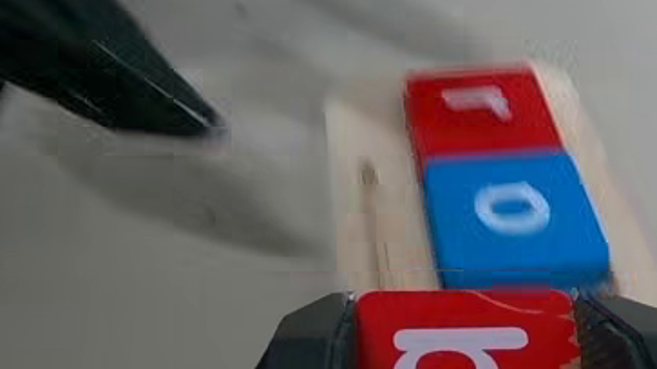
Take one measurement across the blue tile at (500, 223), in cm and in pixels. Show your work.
Physical span ≈ 3.2 cm
Edges: (430, 229), (596, 217)
Apparent span = sqrt((596 - 430)^2 + (229 - 217)^2) = 166 px
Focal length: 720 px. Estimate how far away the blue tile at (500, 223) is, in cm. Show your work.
Distance = focal length * physical span / apparent span = 720 * 3.2 / 166 = 13.9 cm
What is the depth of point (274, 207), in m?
0.152
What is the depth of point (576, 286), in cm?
12.8
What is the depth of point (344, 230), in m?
0.143
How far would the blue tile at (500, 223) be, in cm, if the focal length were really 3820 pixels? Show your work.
Distance = focal length * physical span / apparent span = 3820 * 3.2 / 166 = 73.6 cm
